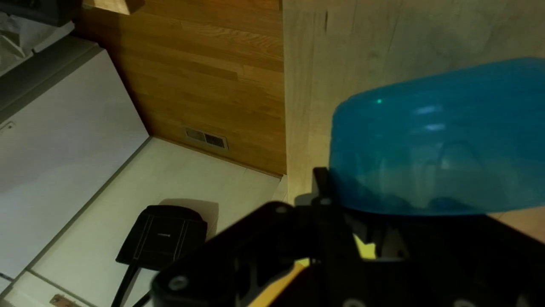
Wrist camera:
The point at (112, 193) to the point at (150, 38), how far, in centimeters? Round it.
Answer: approx. 103 cm
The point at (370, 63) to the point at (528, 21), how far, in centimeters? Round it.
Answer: approx. 8 cm
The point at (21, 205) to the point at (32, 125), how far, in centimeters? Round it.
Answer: approx. 42 cm
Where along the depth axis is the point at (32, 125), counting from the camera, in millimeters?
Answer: approx. 1496 mm
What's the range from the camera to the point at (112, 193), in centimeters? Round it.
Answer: approx. 202 cm
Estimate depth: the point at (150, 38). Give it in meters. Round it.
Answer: approx. 1.58 m
